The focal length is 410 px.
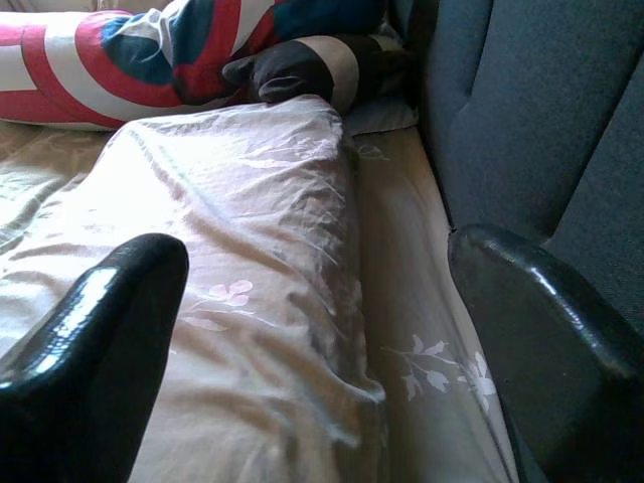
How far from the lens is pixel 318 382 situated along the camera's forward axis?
278mm

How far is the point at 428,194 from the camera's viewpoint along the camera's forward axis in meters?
0.64

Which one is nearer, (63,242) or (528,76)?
(528,76)

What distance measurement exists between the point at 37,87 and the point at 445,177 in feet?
2.40

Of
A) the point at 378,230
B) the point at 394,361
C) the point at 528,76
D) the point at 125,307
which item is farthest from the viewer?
the point at 378,230

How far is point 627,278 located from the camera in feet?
0.69

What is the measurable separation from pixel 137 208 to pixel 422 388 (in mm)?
365

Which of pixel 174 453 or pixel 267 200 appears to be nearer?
pixel 174 453

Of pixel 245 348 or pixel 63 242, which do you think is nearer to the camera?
pixel 245 348

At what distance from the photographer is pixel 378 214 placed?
603mm

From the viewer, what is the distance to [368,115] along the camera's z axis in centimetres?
76.9

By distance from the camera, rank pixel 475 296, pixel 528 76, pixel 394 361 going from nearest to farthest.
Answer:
pixel 475 296
pixel 528 76
pixel 394 361

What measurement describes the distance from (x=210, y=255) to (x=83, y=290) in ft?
1.05

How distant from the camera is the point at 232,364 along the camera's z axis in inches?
11.12

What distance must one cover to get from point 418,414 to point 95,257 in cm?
34.9

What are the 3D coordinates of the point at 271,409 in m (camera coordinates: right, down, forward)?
(-0.032, 0.110, 0.258)

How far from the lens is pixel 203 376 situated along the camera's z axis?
10.97 inches

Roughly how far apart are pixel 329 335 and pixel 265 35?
1.866 feet

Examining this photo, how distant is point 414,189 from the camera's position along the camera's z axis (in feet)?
2.12

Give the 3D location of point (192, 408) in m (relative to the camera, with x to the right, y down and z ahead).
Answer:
(-0.084, 0.111, 0.263)

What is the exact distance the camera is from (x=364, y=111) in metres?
0.77

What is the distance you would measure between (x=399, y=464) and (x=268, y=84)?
0.54m

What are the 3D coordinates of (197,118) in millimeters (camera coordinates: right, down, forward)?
(-192, -183, 626)
